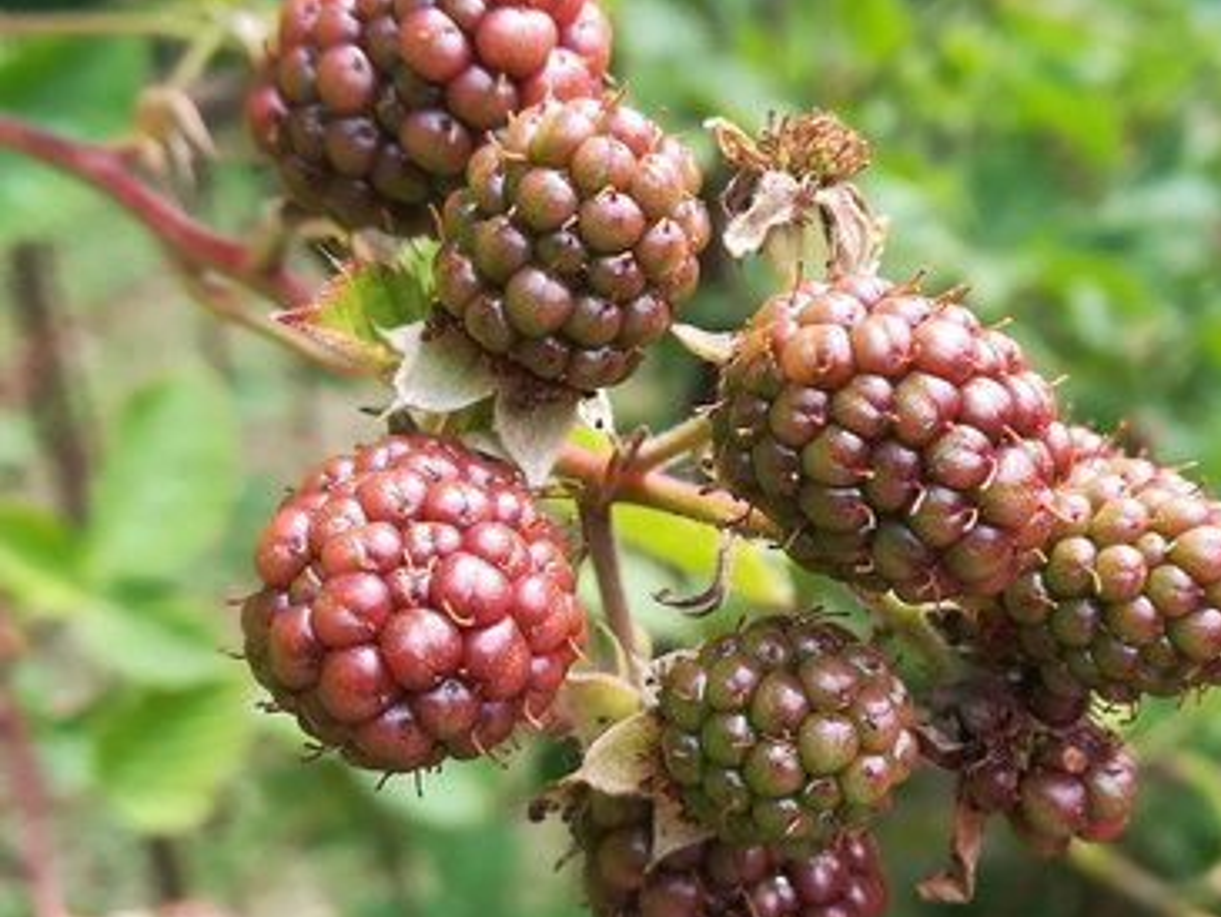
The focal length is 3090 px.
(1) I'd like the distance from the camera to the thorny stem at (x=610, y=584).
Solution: ~7.2 inches
